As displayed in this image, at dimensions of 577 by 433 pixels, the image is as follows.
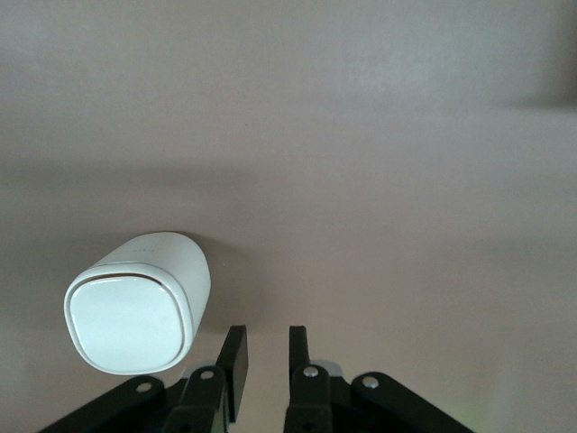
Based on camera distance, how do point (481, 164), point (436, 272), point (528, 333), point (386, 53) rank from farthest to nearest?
point (528, 333) > point (436, 272) > point (481, 164) > point (386, 53)

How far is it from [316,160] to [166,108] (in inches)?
7.78

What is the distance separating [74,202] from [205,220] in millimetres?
174

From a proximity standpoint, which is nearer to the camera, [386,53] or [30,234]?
[386,53]

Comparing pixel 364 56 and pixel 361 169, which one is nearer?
pixel 364 56

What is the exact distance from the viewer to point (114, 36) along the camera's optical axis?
0.402 m

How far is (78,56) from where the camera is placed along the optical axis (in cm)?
40.7

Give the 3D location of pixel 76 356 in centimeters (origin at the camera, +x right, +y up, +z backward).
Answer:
(-33.2, -21.4, -52.8)

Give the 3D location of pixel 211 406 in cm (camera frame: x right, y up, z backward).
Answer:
(-2.0, -4.8, -8.7)

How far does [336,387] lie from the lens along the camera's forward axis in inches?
4.53

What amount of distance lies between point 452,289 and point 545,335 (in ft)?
0.584

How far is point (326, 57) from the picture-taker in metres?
0.413

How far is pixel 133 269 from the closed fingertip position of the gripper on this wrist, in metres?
0.243

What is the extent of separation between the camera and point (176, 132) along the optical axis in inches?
17.11

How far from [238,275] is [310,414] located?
42.2cm

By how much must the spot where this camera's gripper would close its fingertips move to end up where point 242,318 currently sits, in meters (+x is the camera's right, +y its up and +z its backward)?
(-0.064, -0.097, -0.358)

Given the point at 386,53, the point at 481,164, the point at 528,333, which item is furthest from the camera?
the point at 528,333

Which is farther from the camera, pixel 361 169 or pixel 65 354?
pixel 65 354

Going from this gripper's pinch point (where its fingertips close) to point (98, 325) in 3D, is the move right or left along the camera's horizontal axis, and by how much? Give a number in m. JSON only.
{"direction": "left", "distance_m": 0.190}

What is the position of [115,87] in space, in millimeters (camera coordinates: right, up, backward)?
(-215, 157, -418)

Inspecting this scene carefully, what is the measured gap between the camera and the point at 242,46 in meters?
0.408

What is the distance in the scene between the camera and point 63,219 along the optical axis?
46.4 centimetres

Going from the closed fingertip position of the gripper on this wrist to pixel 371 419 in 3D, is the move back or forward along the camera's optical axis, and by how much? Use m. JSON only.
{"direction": "back", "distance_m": 0.059}

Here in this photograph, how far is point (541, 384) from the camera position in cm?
55.8

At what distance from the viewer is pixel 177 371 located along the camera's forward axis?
21.32 inches

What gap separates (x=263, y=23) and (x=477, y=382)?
2.007 feet

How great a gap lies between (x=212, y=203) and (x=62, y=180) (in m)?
0.196
